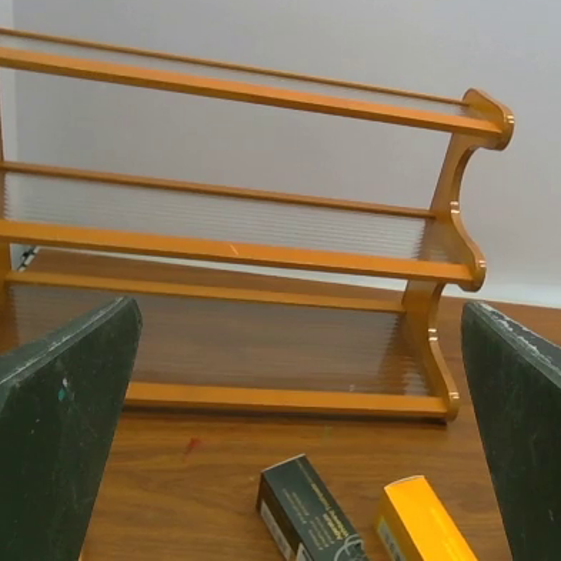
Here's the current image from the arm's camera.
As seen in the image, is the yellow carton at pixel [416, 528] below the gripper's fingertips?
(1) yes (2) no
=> 1
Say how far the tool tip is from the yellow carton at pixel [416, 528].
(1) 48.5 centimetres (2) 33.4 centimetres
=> 2
